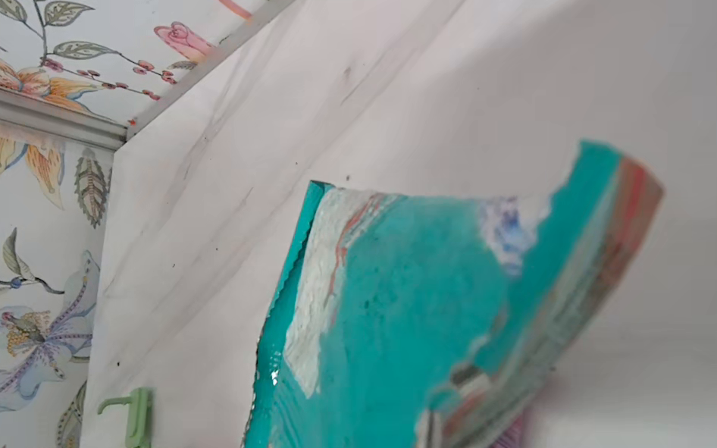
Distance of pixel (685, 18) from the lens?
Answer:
Around 6.8 inches
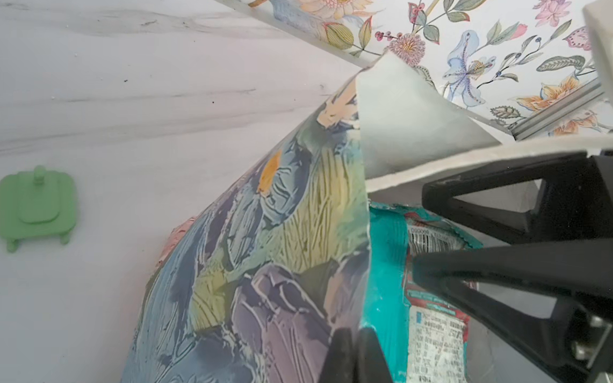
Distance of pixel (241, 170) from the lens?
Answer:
Around 16.4 inches
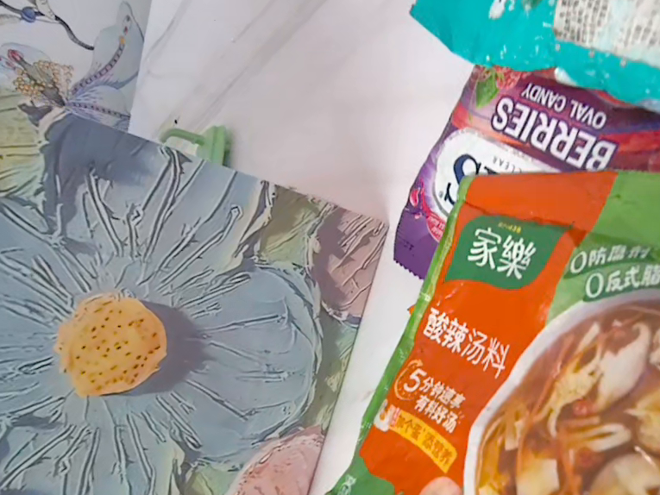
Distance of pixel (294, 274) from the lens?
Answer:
Around 11.2 inches
